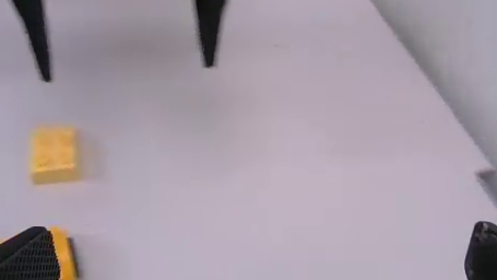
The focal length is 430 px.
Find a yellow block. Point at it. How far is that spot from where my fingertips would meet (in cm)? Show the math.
Where the fingertips would meet: at (260, 248), depth ≈ 9.5 cm
Yellow block: at (52, 154), depth ≈ 31.4 cm
Ahead = object depth - fingertip depth = 31.4 - 9.5 = 21.9 cm
Right of the fingertips ≈ -15.1 cm
Down from the fingertips ≈ 1.2 cm
Straight-line distance = √(ahead² + right² + down²) = √(21.9² + (-15.1)² + 1.2²) = 26.6 cm
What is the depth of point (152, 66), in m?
0.418
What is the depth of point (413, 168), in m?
0.421
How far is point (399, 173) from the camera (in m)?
0.413
